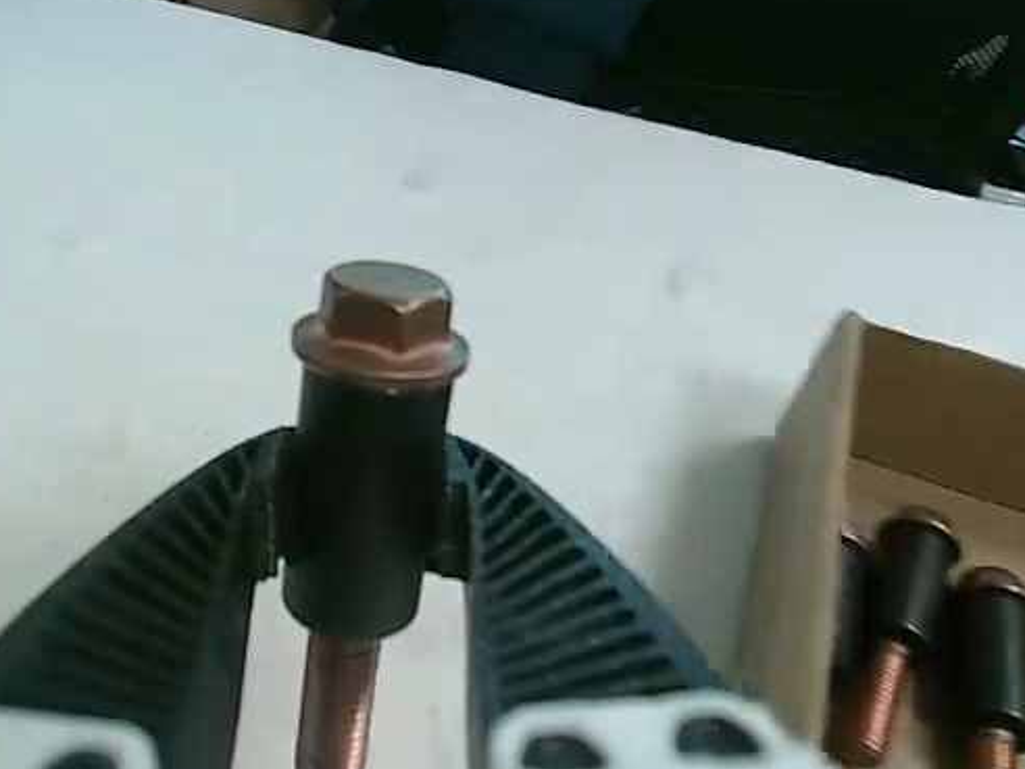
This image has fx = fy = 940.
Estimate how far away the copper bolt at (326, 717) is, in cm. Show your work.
Physical span ≈ 1.0 cm
Endpoints: (301, 714), (370, 723)
Apparent span = sqrt((370 - 301)^2 + (723 - 714)^2) = 70 px
Distance = focal length * physical span / apparent span = 940 * 1.0 / 70 = 13.4 cm
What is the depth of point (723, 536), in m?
0.262
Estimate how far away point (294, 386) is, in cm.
29.6
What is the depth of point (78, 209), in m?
0.366
